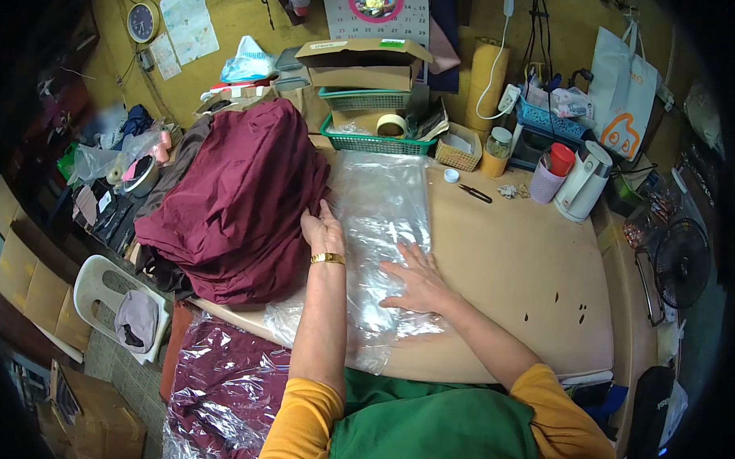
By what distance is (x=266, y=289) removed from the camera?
1.341 feet

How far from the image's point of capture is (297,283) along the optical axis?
0.469 m

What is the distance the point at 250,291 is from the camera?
395 millimetres

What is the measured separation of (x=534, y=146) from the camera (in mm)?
705

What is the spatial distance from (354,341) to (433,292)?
17.1 cm

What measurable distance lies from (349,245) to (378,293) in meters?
0.125

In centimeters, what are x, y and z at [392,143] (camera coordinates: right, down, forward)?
(7.1, -24.2, 66.3)

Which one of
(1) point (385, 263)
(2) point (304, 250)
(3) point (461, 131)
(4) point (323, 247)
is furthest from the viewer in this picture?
(3) point (461, 131)

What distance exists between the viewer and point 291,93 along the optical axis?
629 mm

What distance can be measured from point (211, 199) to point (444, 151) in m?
0.575

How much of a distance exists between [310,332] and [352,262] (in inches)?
8.24

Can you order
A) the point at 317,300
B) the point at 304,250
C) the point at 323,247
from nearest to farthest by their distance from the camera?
1. the point at 317,300
2. the point at 323,247
3. the point at 304,250

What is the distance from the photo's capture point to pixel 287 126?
0.420 m

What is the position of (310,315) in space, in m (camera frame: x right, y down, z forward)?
(-0.082, 0.126, 0.339)

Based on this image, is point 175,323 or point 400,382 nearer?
point 400,382

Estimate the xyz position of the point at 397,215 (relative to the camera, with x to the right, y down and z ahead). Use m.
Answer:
(0.069, -0.033, 0.570)

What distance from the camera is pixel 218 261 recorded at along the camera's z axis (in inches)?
14.94

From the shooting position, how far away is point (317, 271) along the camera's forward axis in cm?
37.4

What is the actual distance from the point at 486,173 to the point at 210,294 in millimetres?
766

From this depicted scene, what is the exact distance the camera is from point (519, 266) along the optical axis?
47.7 cm

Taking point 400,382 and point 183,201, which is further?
point 400,382

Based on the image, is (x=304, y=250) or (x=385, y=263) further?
(x=385, y=263)

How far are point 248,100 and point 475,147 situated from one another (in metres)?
0.748
